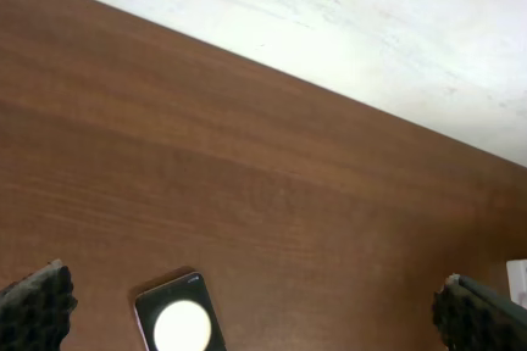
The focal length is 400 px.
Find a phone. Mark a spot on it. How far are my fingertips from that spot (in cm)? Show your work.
Where the fingertips would meet: pixel (259, 294), depth ≈ 9.5 cm
Phone: pixel (173, 307), depth ≈ 38.5 cm
Ahead = object depth − fingertip depth = 38.5 − 9.5 = 29.0 cm
Right of the fingertips ≈ -8.6 cm
Down from the fingertips ≈ 11.6 cm
Straight-line distance = √(ahead² + right² + down²) = √(29.0² + (-8.6)² + 11.6²) = 32.4 cm
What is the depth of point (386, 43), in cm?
48.0
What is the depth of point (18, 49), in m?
0.397
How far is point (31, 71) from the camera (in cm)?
39.6
